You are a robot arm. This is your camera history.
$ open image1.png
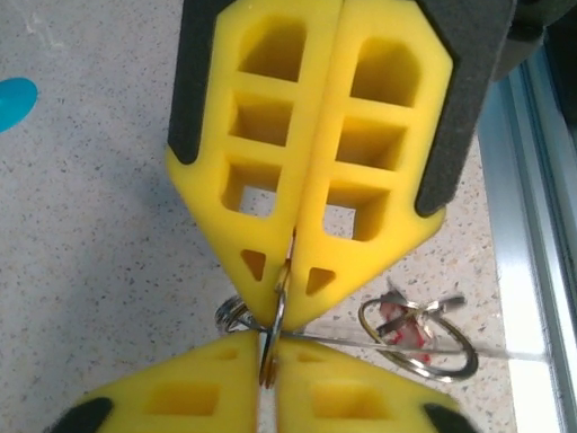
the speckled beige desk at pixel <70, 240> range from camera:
31.6 centimetres
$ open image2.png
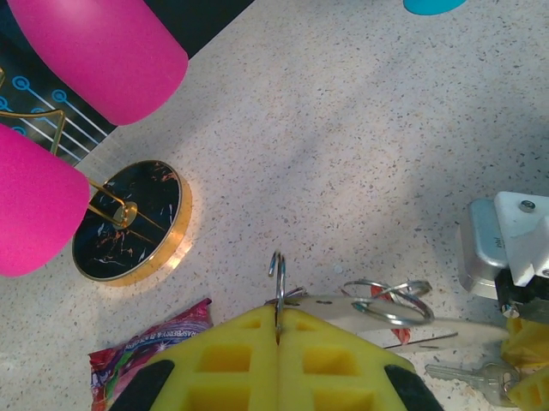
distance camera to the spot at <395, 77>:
35.8 centimetres
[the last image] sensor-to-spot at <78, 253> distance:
38.3 centimetres
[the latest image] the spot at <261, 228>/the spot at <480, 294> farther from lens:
the spot at <261, 228>
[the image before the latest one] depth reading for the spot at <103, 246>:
30.9 centimetres
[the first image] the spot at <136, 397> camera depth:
6.5 centimetres
